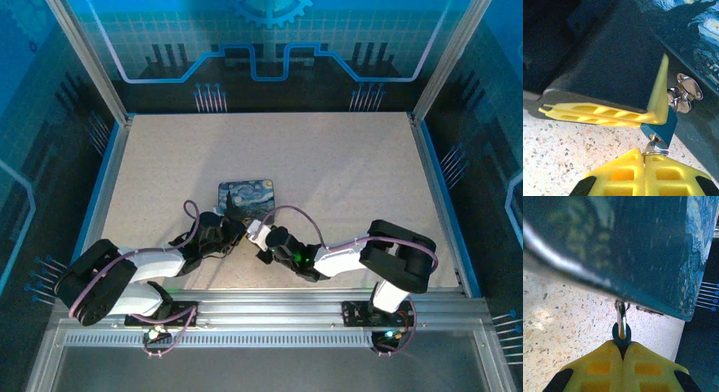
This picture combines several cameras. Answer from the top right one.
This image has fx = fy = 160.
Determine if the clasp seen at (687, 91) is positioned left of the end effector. no
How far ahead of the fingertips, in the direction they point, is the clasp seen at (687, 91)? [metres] The clasp seen at (687, 91) is 0.032 metres ahead.
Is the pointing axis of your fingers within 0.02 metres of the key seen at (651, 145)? yes
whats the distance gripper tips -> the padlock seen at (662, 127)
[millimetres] The padlock seen at (662, 127) is 21 millimetres away.
